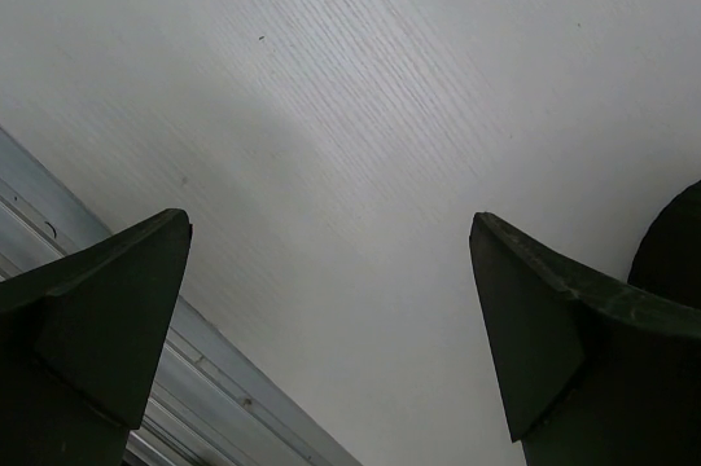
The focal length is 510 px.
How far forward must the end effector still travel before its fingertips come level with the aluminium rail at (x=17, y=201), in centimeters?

About 6.7 centimeters.

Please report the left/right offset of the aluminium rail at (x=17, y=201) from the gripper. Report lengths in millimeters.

Around 164 millimeters to the left.

